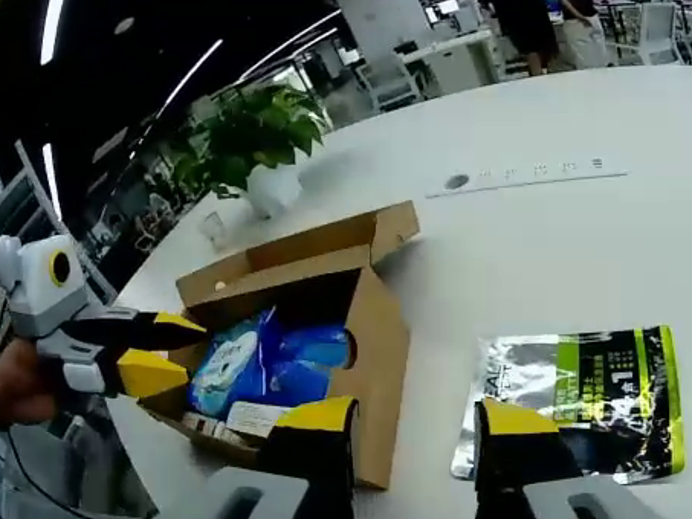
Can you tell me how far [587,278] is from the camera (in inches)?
8.85

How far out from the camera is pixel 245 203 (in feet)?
3.398

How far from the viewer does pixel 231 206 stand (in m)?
1.121

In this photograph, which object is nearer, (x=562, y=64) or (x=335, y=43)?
(x=562, y=64)

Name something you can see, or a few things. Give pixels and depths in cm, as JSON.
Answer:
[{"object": "foil pouch", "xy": [584, 400], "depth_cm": 15.9}]

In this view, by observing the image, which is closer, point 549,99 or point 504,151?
point 504,151

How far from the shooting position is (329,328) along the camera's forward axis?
0.270m

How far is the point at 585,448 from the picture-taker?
0.137 meters

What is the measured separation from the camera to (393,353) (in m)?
0.255

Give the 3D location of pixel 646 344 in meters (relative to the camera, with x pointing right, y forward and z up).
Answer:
(0.213, 0.152, -0.067)

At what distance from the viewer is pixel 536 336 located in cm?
21.9

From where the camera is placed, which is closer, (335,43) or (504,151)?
(504,151)

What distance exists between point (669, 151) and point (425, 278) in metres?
0.393

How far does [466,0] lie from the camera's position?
4.048 m

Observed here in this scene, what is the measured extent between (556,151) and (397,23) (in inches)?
206.75

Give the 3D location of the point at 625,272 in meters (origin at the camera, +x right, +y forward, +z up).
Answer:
(0.239, 0.203, -0.014)

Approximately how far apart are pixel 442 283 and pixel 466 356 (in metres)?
0.096

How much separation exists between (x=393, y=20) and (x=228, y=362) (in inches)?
218.38
